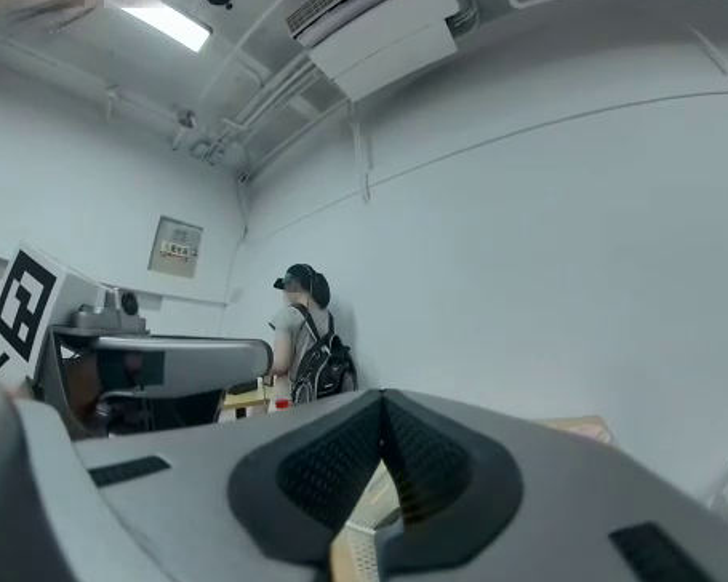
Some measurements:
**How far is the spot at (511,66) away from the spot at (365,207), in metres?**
approximately 1.445 m

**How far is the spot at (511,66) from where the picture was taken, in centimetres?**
approximately 104.9 cm

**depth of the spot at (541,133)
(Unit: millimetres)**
approximately 946 mm

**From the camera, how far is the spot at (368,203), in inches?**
approximately 63.3 in

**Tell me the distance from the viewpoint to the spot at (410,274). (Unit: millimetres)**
approximately 1347 mm

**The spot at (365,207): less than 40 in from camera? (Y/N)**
N

